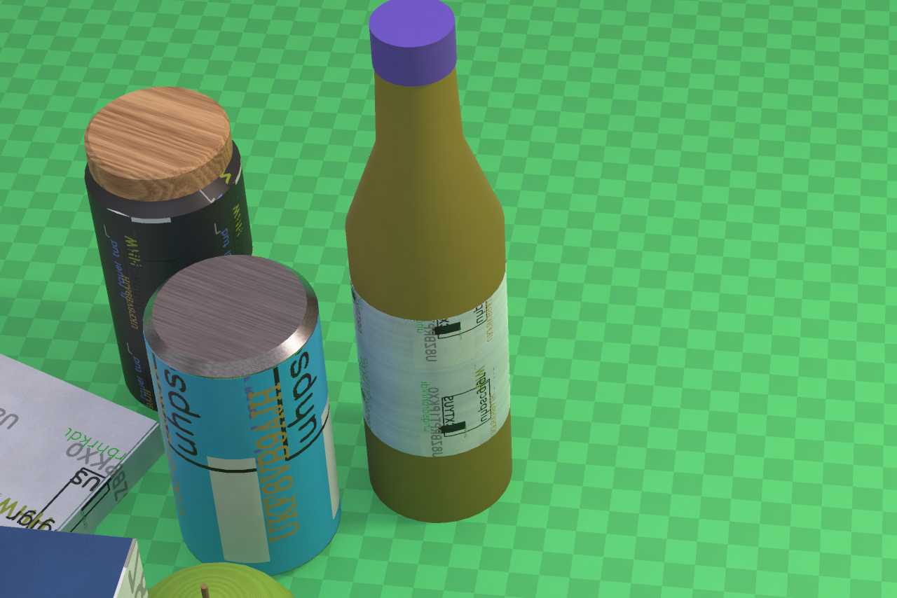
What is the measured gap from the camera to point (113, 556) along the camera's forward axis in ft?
2.307

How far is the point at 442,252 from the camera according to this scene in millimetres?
822

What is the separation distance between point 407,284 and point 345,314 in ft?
0.608

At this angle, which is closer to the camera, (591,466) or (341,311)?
(591,466)

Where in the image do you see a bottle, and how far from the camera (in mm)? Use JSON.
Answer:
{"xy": [428, 283], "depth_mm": 827}

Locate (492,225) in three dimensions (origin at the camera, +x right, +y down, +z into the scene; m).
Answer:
(0.016, -0.027, 0.834)

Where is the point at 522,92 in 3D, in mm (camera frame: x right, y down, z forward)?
(37, -103, 1122)

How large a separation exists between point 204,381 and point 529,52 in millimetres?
383

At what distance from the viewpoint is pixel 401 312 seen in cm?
83.9

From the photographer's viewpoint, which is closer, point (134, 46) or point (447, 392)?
point (447, 392)

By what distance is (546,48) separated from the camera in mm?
1147

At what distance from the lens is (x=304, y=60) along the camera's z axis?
45.22 inches

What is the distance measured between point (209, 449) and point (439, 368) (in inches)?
3.62

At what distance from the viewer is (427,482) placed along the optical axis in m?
0.903

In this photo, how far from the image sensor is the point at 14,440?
3.074 ft

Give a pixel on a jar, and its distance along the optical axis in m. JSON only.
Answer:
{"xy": [160, 204], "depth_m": 0.883}

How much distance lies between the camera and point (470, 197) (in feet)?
2.694

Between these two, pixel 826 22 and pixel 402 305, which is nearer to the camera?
pixel 402 305

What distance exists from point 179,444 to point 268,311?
65 mm
